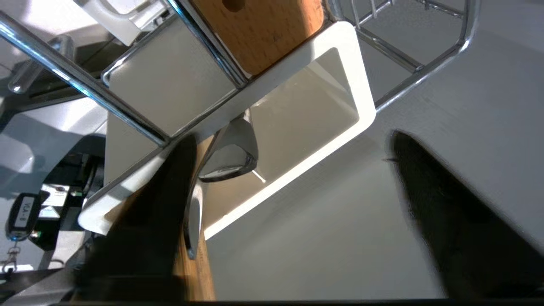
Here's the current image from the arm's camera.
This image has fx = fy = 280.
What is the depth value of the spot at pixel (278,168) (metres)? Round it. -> 0.17
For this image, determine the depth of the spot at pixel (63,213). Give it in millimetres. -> 577
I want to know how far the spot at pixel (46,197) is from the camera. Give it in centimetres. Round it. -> 51
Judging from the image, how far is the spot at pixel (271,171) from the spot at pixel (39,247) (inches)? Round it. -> 23
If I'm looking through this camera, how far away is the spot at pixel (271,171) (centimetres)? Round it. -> 17
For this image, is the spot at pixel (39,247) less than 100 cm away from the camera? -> Yes.
